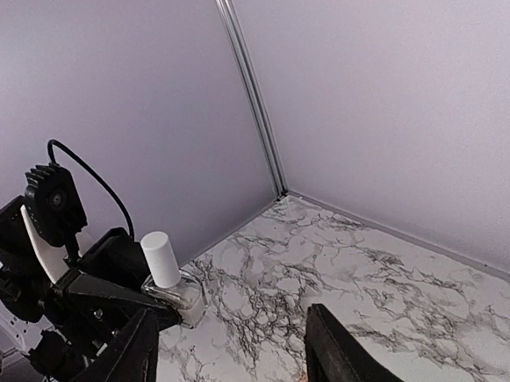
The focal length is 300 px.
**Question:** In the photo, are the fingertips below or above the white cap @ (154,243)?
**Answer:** below

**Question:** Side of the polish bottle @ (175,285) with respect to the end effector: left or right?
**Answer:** left

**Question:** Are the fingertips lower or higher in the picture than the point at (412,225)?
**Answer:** lower

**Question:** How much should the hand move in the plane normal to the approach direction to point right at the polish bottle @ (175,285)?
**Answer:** 3.2 cm to the left / 4.5 cm down

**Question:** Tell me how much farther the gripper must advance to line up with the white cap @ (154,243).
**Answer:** 6.0 cm

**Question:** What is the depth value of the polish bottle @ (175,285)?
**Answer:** 16.4 cm

